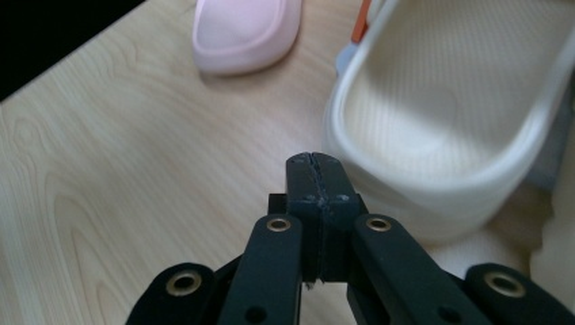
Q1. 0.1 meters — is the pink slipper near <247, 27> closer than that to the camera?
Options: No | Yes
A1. No

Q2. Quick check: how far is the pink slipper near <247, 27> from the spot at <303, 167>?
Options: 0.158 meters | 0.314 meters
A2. 0.158 meters

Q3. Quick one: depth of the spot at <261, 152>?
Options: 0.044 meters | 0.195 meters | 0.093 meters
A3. 0.195 meters

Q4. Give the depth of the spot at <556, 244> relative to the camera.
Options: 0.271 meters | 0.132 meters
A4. 0.132 meters

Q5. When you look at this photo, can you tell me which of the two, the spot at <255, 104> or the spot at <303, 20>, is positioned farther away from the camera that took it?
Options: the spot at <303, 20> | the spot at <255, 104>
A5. the spot at <303, 20>

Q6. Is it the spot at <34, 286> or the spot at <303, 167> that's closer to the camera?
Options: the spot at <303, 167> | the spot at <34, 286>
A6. the spot at <303, 167>

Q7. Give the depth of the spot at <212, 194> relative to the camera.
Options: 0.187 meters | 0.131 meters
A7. 0.187 meters

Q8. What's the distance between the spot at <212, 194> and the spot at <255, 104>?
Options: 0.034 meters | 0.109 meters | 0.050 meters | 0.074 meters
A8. 0.074 meters

